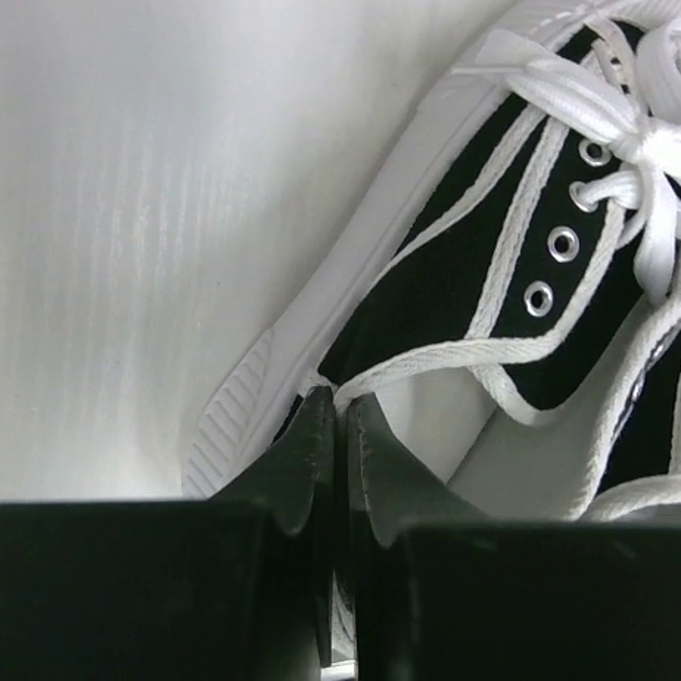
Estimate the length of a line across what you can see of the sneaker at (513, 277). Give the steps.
True span ≈ 7.7 cm
Endpoints: (376, 180), (609, 344)
Apparent span = √((609 - 376)² + (344 - 180)²) = 285 px
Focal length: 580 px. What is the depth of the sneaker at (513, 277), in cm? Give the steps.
Distance from the camera = focal length · true span / apparent span = 580 · 7.7 / 285 = 15.7 cm
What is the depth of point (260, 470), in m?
0.091
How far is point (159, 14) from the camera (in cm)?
15.7
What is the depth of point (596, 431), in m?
0.141
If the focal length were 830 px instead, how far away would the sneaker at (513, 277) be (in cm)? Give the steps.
Distance from the camera = focal length · true span / apparent span = 830 · 7.7 / 285 = 22.4 cm
